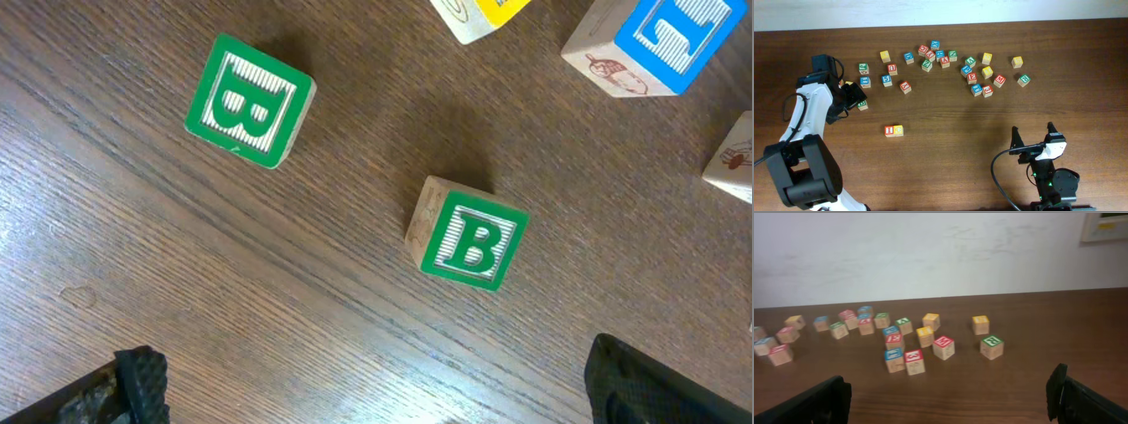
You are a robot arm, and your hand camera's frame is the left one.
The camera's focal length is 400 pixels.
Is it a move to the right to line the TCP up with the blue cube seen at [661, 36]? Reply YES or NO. YES
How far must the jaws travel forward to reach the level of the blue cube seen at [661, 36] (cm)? 6.4 centimeters
